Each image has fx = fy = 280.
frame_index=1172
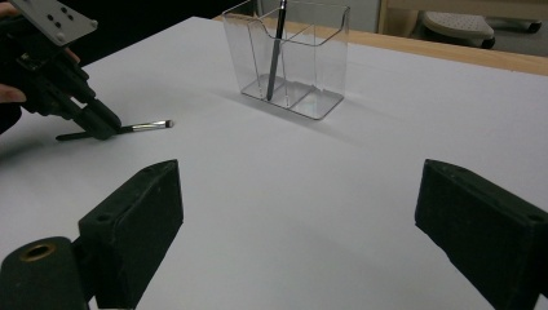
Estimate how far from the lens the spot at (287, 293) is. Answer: 18.5 cm
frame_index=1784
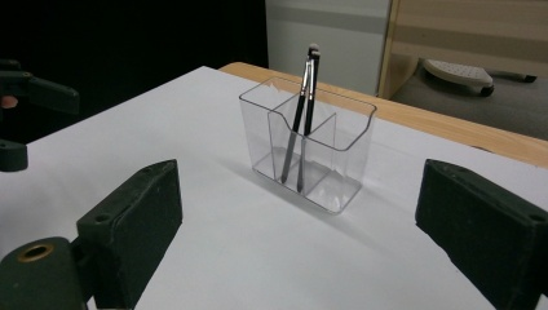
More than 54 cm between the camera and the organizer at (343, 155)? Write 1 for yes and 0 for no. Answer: 0
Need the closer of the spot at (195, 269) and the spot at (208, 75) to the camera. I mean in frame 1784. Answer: the spot at (195, 269)
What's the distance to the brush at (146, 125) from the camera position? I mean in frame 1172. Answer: 34.2 cm
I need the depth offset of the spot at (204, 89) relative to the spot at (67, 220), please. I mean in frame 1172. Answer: 14.1 cm
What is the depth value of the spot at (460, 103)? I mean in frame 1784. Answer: 155.5 cm
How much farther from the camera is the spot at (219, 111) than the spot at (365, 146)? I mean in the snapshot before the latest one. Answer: 7.5 cm
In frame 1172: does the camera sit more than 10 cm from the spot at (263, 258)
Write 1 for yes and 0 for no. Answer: 1
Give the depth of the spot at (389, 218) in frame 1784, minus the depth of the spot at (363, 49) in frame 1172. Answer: -14.0 cm
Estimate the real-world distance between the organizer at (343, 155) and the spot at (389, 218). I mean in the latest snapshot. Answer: 9.7 cm
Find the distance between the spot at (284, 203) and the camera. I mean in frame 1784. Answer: 31.0 cm
